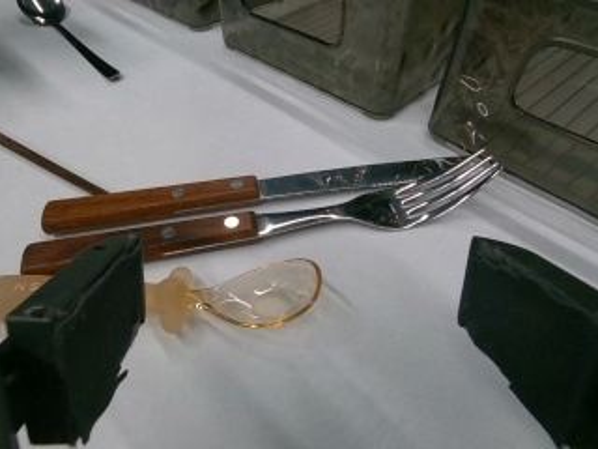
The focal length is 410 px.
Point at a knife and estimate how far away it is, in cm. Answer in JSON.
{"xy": [137, 206], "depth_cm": 17.9}
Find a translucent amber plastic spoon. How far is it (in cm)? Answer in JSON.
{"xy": [260, 300], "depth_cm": 15.3}
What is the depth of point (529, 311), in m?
0.074
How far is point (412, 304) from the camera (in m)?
0.149
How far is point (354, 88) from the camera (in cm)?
22.6
